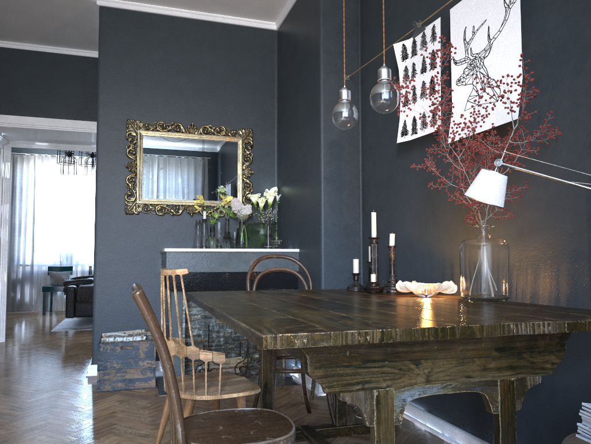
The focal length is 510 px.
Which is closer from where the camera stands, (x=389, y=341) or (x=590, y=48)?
(x=389, y=341)

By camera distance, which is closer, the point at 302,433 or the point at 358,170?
the point at 302,433

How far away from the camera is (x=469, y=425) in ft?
7.84

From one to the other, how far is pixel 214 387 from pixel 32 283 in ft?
26.7

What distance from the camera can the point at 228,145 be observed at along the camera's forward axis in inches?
173

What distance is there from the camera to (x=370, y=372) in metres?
1.33

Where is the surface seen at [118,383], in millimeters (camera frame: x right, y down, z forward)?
(-1207, 1041, 3480)

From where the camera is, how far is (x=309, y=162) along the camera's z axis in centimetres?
370

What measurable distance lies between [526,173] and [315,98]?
6.13 feet

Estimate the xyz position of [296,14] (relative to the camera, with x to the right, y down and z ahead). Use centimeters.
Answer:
(1, -170, 405)

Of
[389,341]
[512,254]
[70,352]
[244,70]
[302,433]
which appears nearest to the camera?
[389,341]

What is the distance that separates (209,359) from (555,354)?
1173 millimetres

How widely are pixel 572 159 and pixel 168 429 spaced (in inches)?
89.5

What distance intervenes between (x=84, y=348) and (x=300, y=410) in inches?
122

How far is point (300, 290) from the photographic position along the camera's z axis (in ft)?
8.86

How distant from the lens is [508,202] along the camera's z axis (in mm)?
2165

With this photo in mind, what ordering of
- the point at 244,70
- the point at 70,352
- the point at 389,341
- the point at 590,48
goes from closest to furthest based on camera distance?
1. the point at 389,341
2. the point at 590,48
3. the point at 244,70
4. the point at 70,352

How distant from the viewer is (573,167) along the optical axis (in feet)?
6.07

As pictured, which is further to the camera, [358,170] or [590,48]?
[358,170]

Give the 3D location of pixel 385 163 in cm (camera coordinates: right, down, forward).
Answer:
(57, -42, 323)

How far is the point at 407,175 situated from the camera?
2971 millimetres

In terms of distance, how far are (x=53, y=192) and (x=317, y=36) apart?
7217 millimetres

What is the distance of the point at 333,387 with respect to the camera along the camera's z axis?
4.26 ft
